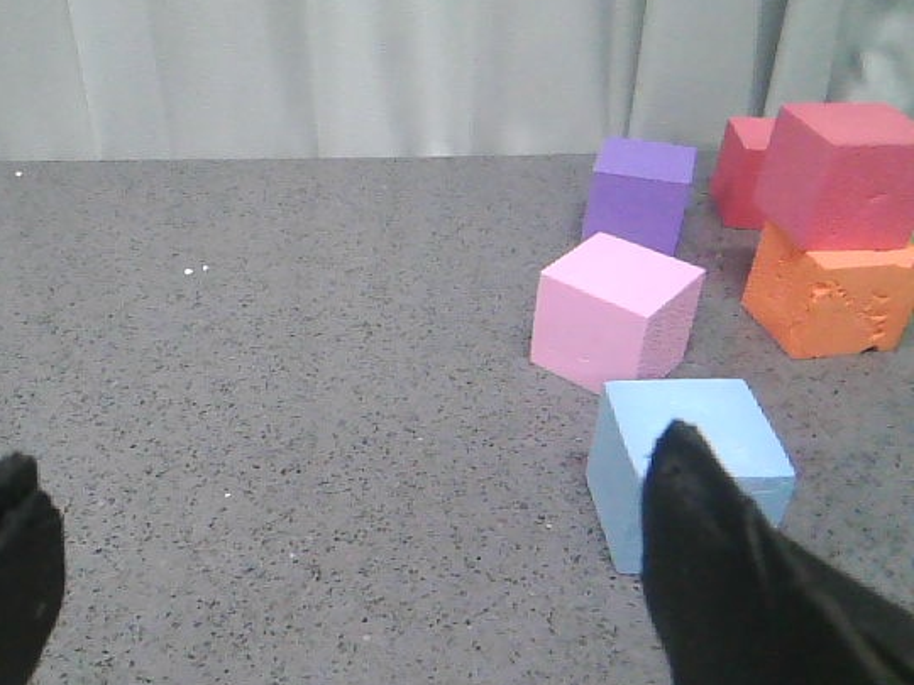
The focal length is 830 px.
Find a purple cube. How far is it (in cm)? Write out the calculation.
Position in the image: (640, 183)
Endpoints: (591, 183), (687, 202)
Size in pixels = sqrt((687 - 591)**2 + (202 - 183)**2) = 98 px
Physical size ~ 6.0 cm
Depth = focal length * physical size / size in pixels = 830 * 6.0 / 98 = 50.8 cm
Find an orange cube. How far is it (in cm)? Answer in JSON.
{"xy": [843, 301], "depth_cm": 44.7}
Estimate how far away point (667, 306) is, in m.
0.413
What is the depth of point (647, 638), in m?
0.326
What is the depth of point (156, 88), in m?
0.675
